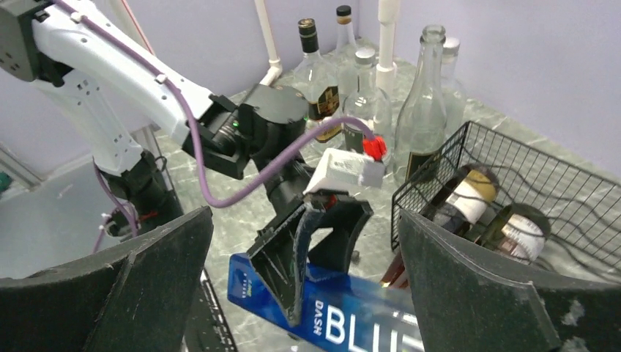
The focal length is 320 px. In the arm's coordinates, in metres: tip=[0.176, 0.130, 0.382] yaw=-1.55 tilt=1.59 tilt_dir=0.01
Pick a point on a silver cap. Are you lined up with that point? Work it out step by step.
Silver cap: pixel (365, 53)
Where the gripper would land if it went straight down: below the picture
Error right in the picture ~ 0.061 m
Error up in the picture ~ 0.394 m
Picture right, in the arm's axes = (cos(yaw), sin(yaw)) = (cos(-1.55), sin(-1.55)) = (0.021, -1.000)
Picture up, in the arm's axes = (-sin(yaw), cos(yaw)) = (1.000, 0.021)
Move = error right * picture right + error up * picture up = 0.061 * (0.021, -1.000) + 0.394 * (1.000, 0.021) = (0.395, -0.053) m
Target = tip + move = (0.176, 0.130) + (0.395, -0.053) = (0.571, 0.077) m
Length of the move = sqrt(0.395**2 + (-0.053)**2) = 0.399 m
Lined up (within 0.02 m)? 0.399 >= 0.02, so no
